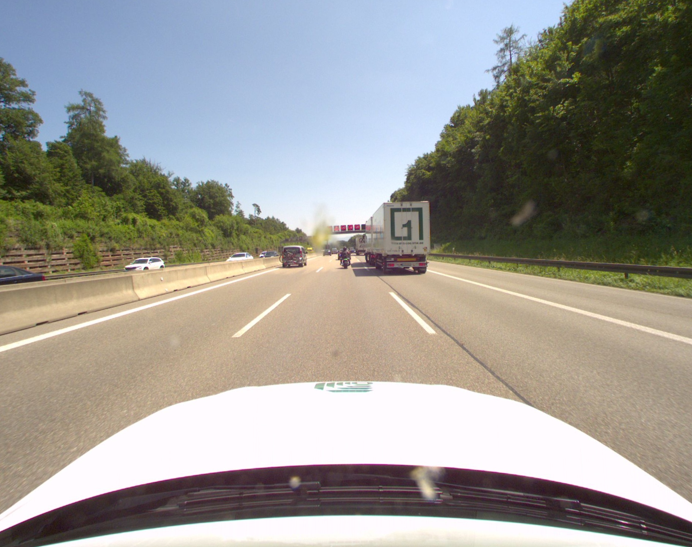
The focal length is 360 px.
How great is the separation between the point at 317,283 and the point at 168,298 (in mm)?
6239

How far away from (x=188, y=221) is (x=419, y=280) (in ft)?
206

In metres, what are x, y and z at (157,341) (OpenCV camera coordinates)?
(-3.21, 1.13, 6.15)

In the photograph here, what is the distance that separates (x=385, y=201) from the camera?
19.2 metres

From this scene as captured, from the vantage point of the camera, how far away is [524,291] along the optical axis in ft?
39.2

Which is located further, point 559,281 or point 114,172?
point 114,172

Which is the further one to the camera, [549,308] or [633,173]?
[633,173]

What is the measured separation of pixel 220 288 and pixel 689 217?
65.0 ft

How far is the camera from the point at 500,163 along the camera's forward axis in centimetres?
4274

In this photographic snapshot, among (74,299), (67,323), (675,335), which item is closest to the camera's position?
(675,335)

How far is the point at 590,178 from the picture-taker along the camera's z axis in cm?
2585

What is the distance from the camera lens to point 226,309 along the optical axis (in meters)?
9.33

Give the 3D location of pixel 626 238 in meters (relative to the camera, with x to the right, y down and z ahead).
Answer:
(13.41, -1.68, 17.46)

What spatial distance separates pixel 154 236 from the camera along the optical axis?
55608 millimetres

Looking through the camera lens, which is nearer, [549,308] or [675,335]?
[675,335]

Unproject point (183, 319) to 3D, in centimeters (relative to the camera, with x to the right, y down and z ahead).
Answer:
(-364, 99, 805)

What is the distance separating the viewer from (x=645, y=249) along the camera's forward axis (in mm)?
15613

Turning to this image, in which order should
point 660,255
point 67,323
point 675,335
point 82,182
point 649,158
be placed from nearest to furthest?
point 675,335
point 67,323
point 660,255
point 649,158
point 82,182

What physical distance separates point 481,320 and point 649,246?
13502 mm

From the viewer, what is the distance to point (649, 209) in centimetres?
1896

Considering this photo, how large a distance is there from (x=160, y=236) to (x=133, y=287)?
5243 centimetres

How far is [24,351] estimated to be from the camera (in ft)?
18.6

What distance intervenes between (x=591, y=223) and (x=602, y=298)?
1558cm
